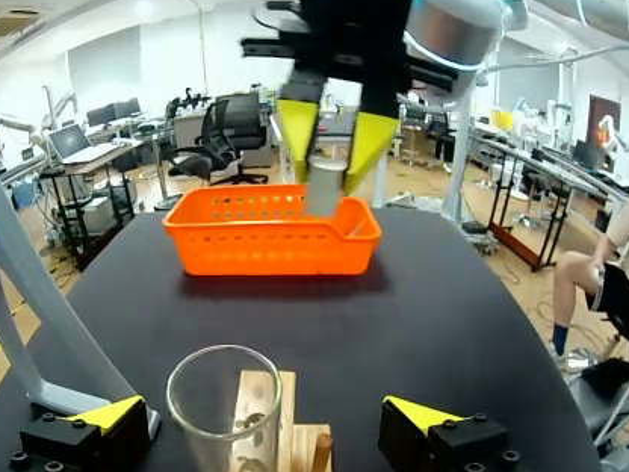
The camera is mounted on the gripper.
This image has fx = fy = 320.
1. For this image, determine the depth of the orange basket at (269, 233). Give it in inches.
15.8 inches, roughly.
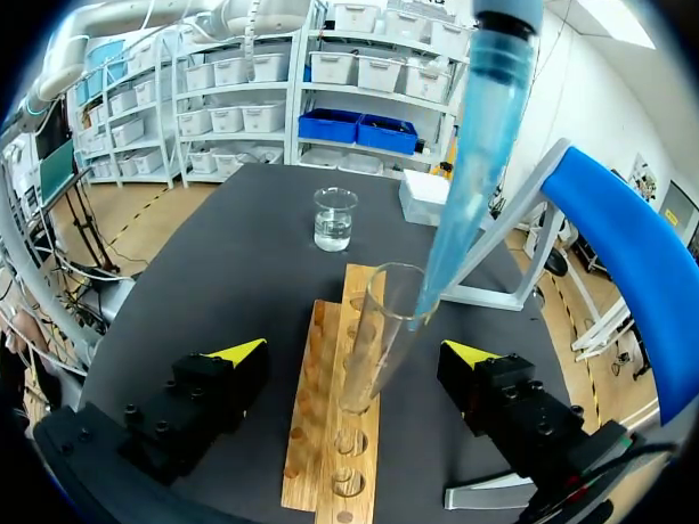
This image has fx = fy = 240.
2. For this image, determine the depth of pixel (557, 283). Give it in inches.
63.6 inches, roughly.
